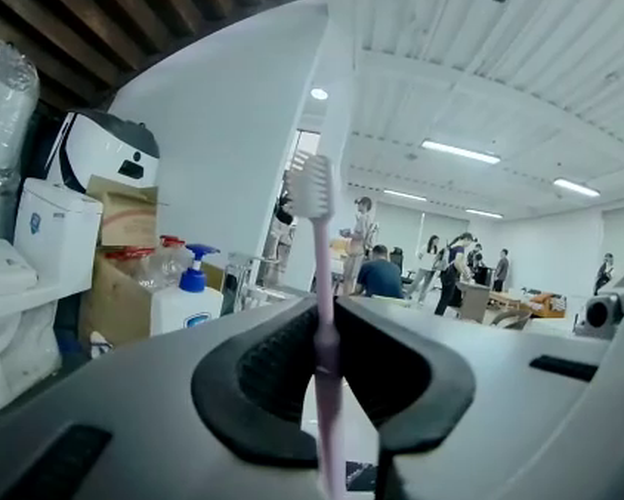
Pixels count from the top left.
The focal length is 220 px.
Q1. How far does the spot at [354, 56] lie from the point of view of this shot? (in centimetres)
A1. 148.0 cm

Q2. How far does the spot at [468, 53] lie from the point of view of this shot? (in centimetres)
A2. 120.9 cm

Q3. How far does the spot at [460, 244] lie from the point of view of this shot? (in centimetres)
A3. 313.3 cm

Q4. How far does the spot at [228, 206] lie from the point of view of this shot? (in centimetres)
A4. 120.9 cm

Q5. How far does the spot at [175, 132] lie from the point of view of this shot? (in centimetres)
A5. 120.8 cm

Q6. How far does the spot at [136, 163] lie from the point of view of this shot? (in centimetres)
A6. 96.5 cm

